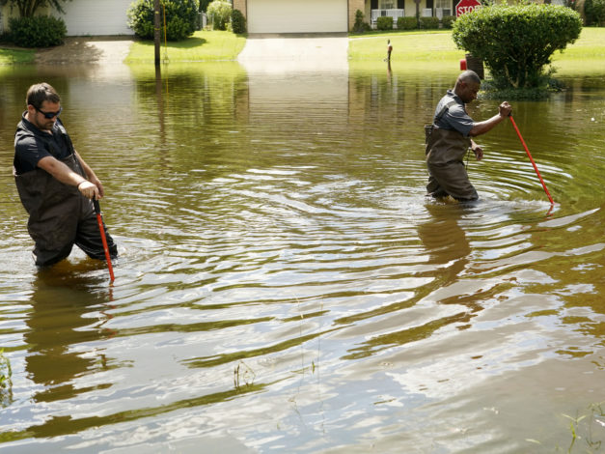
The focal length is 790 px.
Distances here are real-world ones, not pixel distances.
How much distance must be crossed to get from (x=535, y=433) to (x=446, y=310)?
206cm

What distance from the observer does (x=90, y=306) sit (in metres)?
6.72

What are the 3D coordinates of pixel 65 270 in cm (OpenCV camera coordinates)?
(-237, 44, 785)

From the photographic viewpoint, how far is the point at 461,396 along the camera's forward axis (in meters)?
4.91

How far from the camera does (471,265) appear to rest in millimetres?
7681

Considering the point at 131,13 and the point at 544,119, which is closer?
the point at 544,119

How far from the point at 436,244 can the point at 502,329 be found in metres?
2.52

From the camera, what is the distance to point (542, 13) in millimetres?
23086

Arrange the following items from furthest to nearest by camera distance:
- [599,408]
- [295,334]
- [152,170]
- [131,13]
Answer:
[131,13], [152,170], [295,334], [599,408]

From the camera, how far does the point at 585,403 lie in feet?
15.6

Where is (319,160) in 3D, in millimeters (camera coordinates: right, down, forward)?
(301, -1146, 13627)

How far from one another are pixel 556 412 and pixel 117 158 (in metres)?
10.9

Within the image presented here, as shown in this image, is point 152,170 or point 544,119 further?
point 544,119

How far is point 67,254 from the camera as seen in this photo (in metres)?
7.65

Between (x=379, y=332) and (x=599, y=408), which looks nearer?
(x=599, y=408)

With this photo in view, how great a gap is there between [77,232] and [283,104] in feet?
51.3

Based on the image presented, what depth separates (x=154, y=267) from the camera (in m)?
7.84

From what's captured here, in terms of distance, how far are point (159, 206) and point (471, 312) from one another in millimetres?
5380

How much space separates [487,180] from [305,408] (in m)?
7.78

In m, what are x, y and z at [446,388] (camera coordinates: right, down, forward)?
(0.91, 1.03, 5.01)

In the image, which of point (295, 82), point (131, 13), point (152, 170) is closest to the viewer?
point (152, 170)

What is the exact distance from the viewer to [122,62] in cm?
4997

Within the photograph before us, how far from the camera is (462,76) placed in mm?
9816
